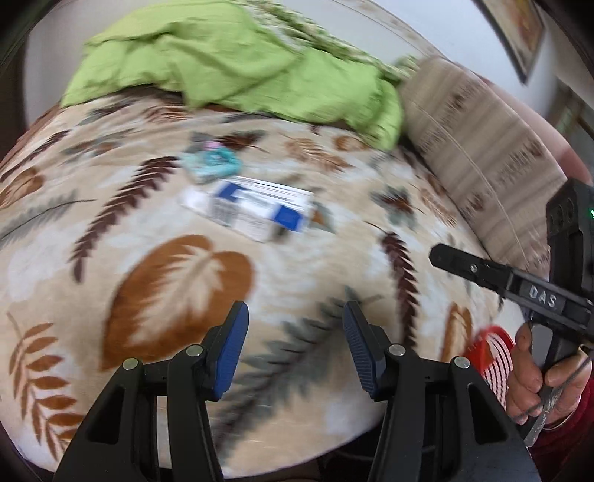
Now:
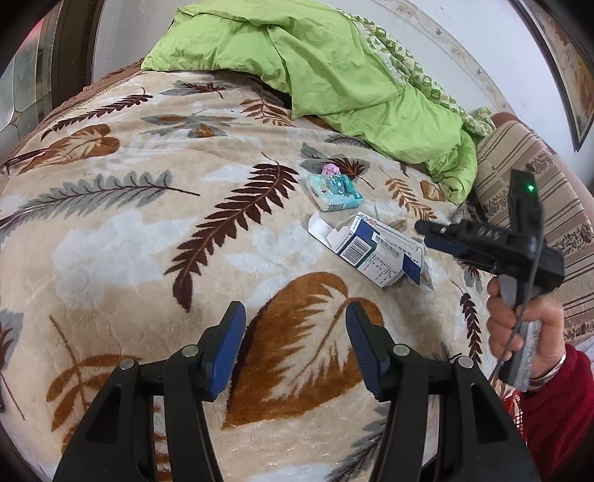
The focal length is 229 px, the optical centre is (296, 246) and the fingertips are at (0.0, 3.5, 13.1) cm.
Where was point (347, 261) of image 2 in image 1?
[217, 221]
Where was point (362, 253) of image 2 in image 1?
[228, 211]
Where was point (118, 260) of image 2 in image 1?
[42, 261]
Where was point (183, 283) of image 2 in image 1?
[78, 266]
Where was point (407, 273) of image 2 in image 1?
[279, 220]
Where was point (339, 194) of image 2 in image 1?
[213, 165]
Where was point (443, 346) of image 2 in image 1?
[349, 290]
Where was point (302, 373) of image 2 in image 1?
[158, 322]
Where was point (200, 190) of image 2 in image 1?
[97, 196]
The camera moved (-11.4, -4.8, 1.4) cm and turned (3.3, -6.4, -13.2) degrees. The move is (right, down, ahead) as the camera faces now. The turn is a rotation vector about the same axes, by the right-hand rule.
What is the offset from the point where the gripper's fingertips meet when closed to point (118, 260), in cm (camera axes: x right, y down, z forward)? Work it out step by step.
Same point in image 1: (42, 261)
Lens distortion: too large to triangulate
Estimated depth ≈ 14.2 cm
Right of the camera ≈ -14.2 cm
Down from the camera ≈ 1.1 cm
Offset = (right, down, depth) − fingertips = (-14.2, 1.1, 14.2) − (0.0, 3.5, 13.1) = (-14.2, -2.4, 1.1) cm
Between the fingers? no
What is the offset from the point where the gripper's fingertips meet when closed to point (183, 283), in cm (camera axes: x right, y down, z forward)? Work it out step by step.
Same point in image 1: (78, 266)
Lens distortion: too large to triangulate
Estimated depth ≈ 15.7 cm
Right of the camera ≈ -8.5 cm
Down from the camera ≈ 2.8 cm
Offset = (right, down, depth) − fingertips = (-8.5, 2.8, 15.7) − (0.0, 3.5, 13.1) = (-8.5, -0.7, 2.6) cm
Between the fingers? no
